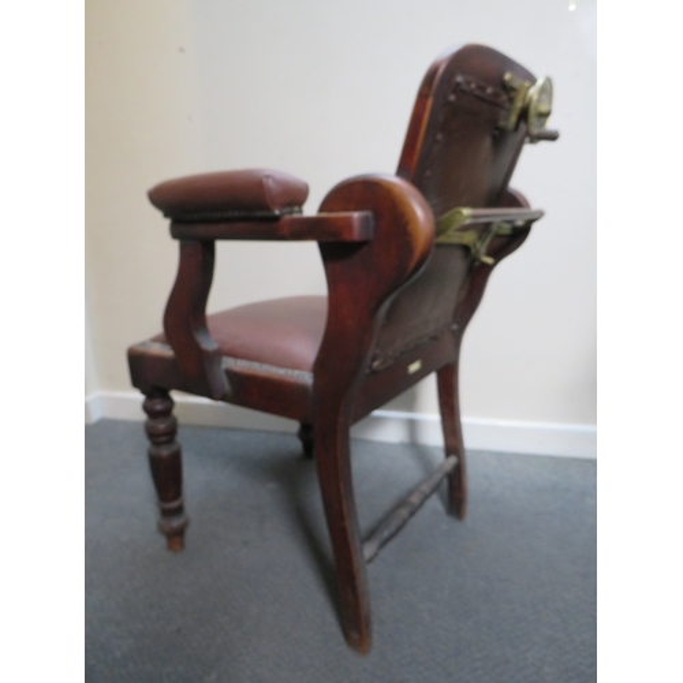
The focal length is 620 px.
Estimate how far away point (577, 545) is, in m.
1.58
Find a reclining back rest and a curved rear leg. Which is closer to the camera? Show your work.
Reclining back rest: pixel (451, 179), depth ~ 103.7 cm
Curved rear leg: pixel (343, 526), depth ~ 116.9 cm
Compare the depths: 103.7 < 116.9
Answer: reclining back rest
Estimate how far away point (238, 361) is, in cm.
125.2
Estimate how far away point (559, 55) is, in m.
1.73
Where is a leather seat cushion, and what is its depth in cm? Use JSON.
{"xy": [272, 331], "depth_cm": 128.8}
